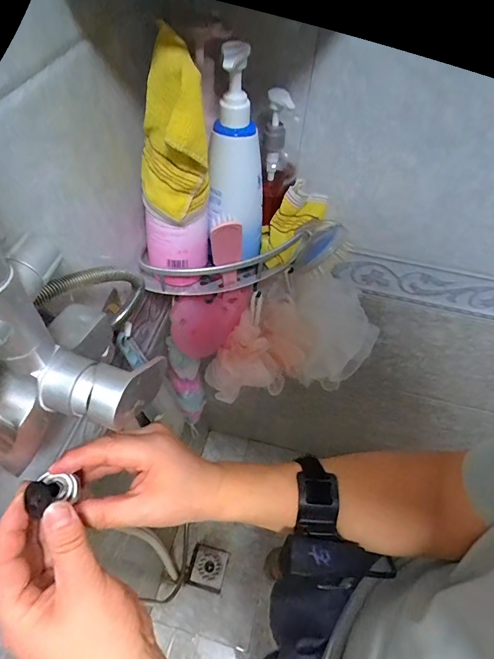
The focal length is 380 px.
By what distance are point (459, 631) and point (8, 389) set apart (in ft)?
1.09

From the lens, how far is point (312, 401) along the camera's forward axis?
98.1cm

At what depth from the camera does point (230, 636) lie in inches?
40.69

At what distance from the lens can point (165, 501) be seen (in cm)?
30.1

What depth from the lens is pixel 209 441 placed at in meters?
1.32

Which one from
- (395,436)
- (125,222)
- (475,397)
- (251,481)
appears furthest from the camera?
(395,436)

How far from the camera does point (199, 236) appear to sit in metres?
0.43

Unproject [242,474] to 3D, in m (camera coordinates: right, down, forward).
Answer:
(-0.004, 0.131, 0.341)

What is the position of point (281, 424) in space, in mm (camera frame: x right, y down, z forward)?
(106, 290, 1153)

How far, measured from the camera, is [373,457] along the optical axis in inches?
14.69

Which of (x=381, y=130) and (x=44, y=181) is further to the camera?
(x=381, y=130)

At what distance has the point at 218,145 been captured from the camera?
36.6 cm

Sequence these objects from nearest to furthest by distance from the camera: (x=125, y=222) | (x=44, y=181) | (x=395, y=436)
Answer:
(x=44, y=181)
(x=125, y=222)
(x=395, y=436)

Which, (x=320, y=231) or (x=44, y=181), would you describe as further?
(x=320, y=231)

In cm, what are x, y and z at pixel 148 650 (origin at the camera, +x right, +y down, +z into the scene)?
(-6.3, 20.6, 24.2)

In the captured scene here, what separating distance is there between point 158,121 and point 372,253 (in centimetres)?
35.2

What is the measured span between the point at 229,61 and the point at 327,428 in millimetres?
938

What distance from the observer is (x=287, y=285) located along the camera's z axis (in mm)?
544

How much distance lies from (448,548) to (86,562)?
0.923 ft

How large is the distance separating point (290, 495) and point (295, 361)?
23.0 centimetres

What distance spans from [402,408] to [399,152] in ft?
2.14

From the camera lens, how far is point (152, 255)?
452mm

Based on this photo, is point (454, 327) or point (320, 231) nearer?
point (320, 231)
